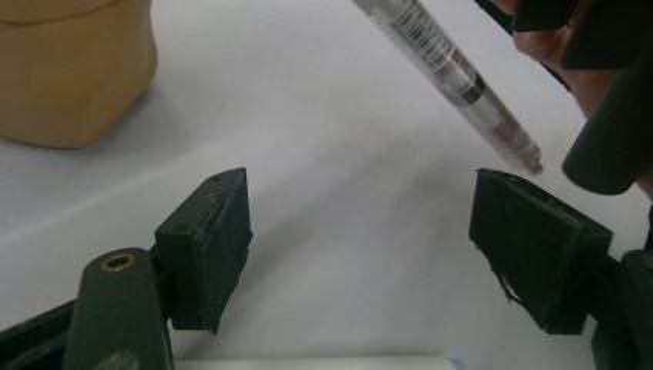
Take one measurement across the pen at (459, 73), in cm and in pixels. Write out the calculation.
Real size ≈ 1.1 cm
Edge pixels: (441, 91), (470, 64)
Apparent size = √((470 − 441)² + (91 − 64)²) = 40 px
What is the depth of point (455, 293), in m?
0.17
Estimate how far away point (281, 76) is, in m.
0.19
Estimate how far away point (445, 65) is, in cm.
9.4
